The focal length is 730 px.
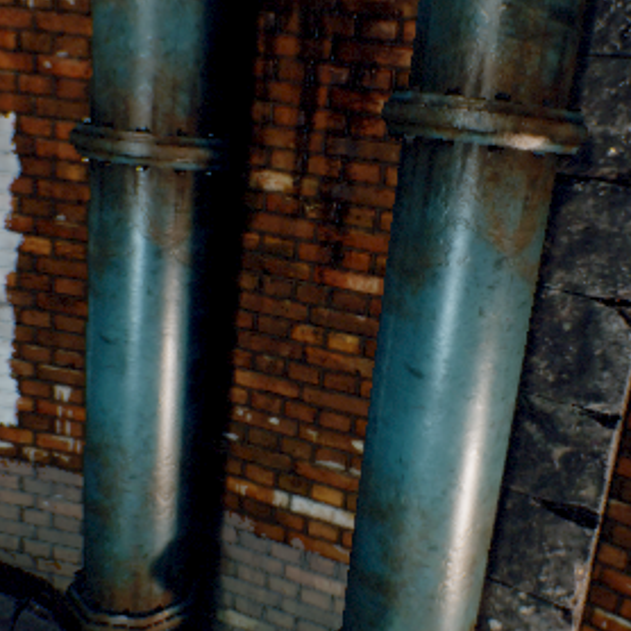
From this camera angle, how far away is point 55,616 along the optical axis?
3.91 meters

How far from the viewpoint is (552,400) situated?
2531 millimetres

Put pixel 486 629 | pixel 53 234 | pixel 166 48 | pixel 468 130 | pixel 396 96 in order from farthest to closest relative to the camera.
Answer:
pixel 53 234
pixel 486 629
pixel 166 48
pixel 396 96
pixel 468 130

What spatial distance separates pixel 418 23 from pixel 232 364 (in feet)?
5.88

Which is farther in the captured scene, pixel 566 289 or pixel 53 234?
pixel 53 234

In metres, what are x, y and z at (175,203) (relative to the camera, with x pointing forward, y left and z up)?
(2.76, 0.51, 0.42)

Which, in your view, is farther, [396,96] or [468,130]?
[396,96]

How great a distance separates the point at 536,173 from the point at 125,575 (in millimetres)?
2331

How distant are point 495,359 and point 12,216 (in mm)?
2476

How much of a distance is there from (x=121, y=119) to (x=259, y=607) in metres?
2.41

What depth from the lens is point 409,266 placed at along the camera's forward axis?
2.29m

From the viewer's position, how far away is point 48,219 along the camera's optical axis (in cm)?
355

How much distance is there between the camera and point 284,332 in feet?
10.7

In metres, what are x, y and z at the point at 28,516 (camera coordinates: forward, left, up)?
(4.00, 1.50, -1.07)

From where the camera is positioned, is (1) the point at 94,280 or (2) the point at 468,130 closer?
(2) the point at 468,130

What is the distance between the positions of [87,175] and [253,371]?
1.18 m

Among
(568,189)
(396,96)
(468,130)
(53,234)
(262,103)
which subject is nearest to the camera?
(468,130)

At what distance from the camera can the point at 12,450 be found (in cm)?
392

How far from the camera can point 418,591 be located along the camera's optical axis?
250cm

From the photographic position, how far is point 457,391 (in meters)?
2.30

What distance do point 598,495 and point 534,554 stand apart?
0.36 metres

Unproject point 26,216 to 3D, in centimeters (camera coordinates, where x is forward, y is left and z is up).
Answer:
(358, 136, 47)

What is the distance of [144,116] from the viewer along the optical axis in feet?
8.68
